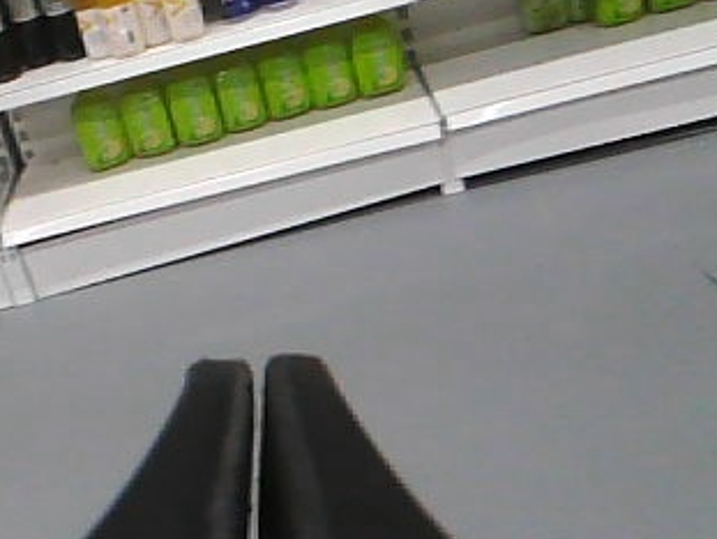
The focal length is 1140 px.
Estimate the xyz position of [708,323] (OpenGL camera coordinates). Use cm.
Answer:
(50.0, -7.4, -172.8)

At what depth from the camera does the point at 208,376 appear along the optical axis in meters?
0.12

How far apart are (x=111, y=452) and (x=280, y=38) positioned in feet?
3.10

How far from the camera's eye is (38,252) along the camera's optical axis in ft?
7.17

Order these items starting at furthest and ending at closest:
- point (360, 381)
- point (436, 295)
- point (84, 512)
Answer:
point (436, 295) > point (360, 381) > point (84, 512)

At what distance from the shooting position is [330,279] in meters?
2.07

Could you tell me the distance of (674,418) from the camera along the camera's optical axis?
157.0cm

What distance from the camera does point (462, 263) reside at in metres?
2.02

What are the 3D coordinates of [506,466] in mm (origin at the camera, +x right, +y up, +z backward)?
(189, -255, -1557)

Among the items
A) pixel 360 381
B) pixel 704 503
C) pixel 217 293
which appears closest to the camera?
pixel 704 503

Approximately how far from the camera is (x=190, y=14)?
2.09m

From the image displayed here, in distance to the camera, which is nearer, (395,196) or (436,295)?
(436,295)

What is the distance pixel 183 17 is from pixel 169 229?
41.3 centimetres

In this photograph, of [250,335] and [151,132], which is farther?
[151,132]

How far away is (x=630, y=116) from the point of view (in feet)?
7.26

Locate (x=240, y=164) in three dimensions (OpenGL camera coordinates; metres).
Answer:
(-0.230, 0.204, -2.212)

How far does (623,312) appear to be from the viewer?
1.80 meters

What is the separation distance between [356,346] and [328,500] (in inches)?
70.04

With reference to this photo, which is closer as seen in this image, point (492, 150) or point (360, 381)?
point (360, 381)

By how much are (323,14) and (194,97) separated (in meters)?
0.34

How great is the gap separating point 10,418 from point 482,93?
107.0cm

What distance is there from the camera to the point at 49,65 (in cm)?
220.4

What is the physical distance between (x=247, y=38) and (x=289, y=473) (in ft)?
6.79
